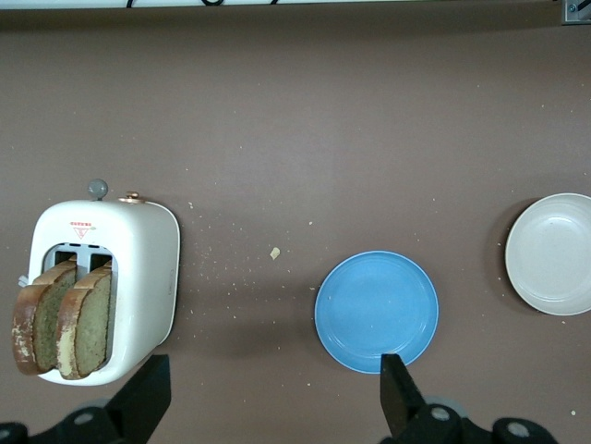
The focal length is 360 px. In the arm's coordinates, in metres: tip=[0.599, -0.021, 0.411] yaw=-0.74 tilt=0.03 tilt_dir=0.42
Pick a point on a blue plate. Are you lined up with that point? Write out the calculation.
Blue plate: pixel (376, 302)
Where the gripper would land: (290, 248)
Gap right in the picture ≈ 0.138 m
Gap up in the picture ≈ -0.092 m
Picture right, in the arm's axes = (cos(yaw), sin(yaw)) = (cos(-0.74), sin(-0.74)) = (0.738, -0.674)
Picture up, in the arm's axes = (-sin(yaw), cos(yaw)) = (0.674, 0.738)
Move = gap right × picture right + gap up × picture up = 0.138 × (0.738, -0.674) + (-0.092) × (0.674, 0.738) = (0.040, -0.161) m
New position = tip + move = (0.599, -0.021) + (0.040, -0.161) = (0.639, -0.182) m
Distance to move = √(0.040² + (-0.161)²) = 0.166 m
Lined up (within 0.02 m)? 0.166 ≥ 0.02, so no
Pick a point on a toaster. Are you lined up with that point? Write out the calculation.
Toaster: pixel (132, 231)
Where the gripper would land: (290, 248)
Gap right in the picture ≈ -0.184 m
Gap up in the picture ≈ 0.043 m
Picture right, in the arm's axes = (cos(yaw), sin(yaw)) = (cos(-0.74), sin(-0.74)) = (0.738, -0.674)
Picture up, in the arm's axes = (-sin(yaw), cos(yaw)) = (0.674, 0.738)
Move = gap right × picture right + gap up × picture up = -0.184 × (0.738, -0.674) + 0.043 × (0.674, 0.738) = (-0.107, 0.156) m
New position = tip + move = (0.599, -0.021) + (-0.107, 0.156) = (0.492, 0.135) m
Distance to move = √((-0.107)² + 0.156²) = 0.189 m
Lined up (within 0.02 m)? 0.189 ≥ 0.02, so no
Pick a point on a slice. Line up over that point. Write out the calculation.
Slice: pixel (40, 298)
Where the gripper would land: (290, 248)
Gap right in the picture ≈ -0.253 m
Gap up in the picture ≈ -0.018 m
Picture right, in the arm's axes = (cos(yaw), sin(yaw)) = (cos(-0.74), sin(-0.74)) = (0.738, -0.674)
Picture up, in the arm's axes = (-sin(yaw), cos(yaw)) = (0.674, 0.738)
Move = gap right × picture right + gap up × picture up = -0.253 × (0.738, -0.674) + (-0.018) × (0.674, 0.738) = (-0.199, 0.157) m
New position = tip + move = (0.599, -0.021) + (-0.199, 0.157) = (0.400, 0.136) m
Distance to move = √((-0.199)² + 0.157²) = 0.253 m
Already lined up (within 0.02 m)? 0.253 ≥ 0.02, so no
